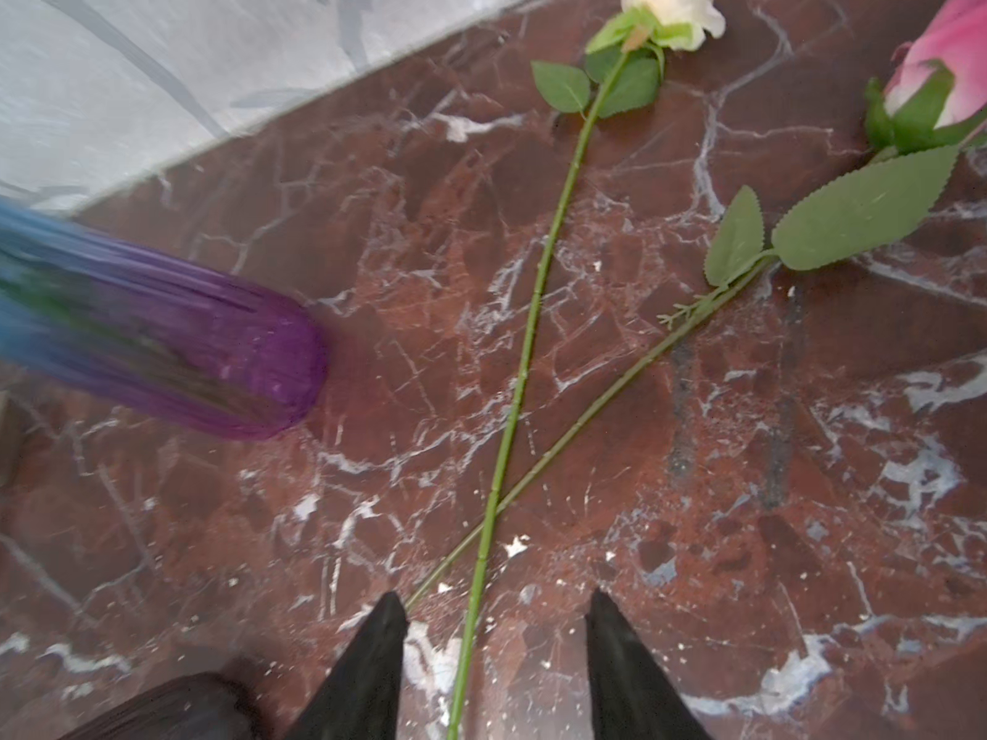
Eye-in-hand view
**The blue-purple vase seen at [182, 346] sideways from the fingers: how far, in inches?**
left by 6.8

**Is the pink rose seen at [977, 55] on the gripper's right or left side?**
right

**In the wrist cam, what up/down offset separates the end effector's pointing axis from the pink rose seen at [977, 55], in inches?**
up by 4.7

